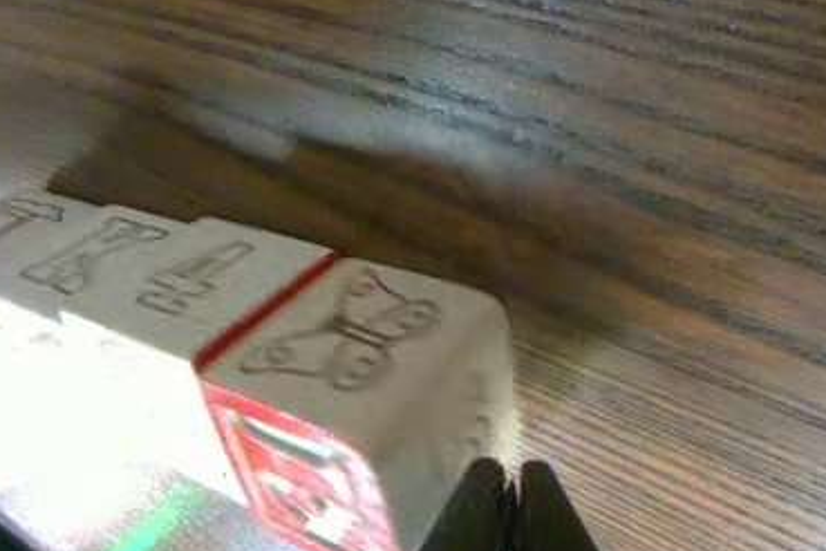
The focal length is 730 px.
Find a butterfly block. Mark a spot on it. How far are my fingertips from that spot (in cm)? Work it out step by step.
Where the fingertips would meet: pixel (504, 495), depth ≈ 9.5 cm
Butterfly block: pixel (361, 386), depth ≈ 8.6 cm
Forward = object depth - fingertip depth = 8.6 - 9.5 = -0.9 cm
Right of the fingertips ≈ -1.7 cm
Down from the fingertips ≈ -1.6 cm
Total distance = √(forward² + right² + down²) = √((-0.9)² + (-1.7)² + (-1.6)²) = 2.5 cm
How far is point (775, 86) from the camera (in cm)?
6.8
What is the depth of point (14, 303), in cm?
11.2
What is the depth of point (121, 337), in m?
0.10
